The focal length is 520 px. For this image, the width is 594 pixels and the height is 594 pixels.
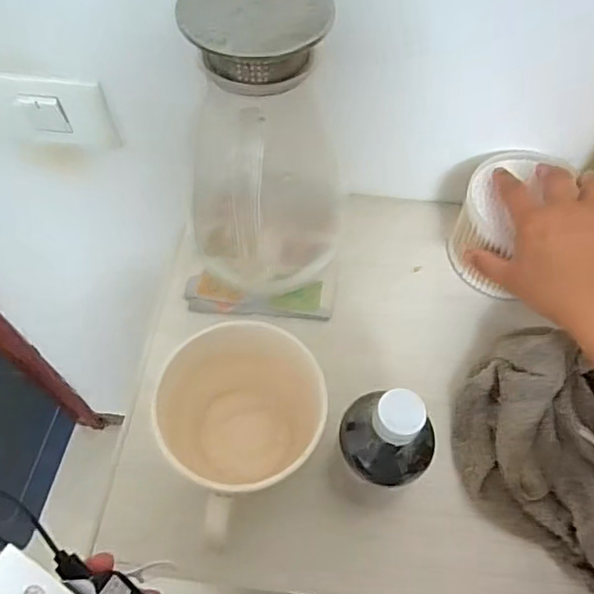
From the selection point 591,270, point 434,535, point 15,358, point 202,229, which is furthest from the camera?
point 15,358

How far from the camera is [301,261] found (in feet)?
1.548

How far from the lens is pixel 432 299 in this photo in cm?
47.3

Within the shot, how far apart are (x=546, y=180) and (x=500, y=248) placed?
2.40 inches

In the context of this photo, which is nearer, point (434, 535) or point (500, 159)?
point (434, 535)

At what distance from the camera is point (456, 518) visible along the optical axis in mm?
369

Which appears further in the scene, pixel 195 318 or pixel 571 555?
pixel 195 318

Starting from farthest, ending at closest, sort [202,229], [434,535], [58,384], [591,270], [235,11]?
[58,384] → [202,229] → [434,535] → [591,270] → [235,11]

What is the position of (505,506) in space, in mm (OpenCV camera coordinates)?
(148, 148, 369)

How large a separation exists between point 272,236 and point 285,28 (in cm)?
21.9

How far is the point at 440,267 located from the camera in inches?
19.02

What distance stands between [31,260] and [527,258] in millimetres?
960

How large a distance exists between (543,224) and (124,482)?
355mm

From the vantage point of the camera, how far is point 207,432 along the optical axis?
393mm

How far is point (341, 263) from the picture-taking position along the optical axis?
1.544ft

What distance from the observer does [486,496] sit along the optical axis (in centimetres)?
37.0

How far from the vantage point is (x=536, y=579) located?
0.350 meters

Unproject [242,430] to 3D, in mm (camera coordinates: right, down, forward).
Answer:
(-41, 101, 395)

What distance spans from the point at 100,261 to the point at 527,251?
3.106ft

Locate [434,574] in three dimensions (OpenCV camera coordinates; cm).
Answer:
(9.4, 19.0, 35.7)

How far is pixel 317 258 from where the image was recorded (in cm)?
47.3

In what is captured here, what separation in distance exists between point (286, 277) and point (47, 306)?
2.674 ft

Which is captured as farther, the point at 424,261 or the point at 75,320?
the point at 75,320
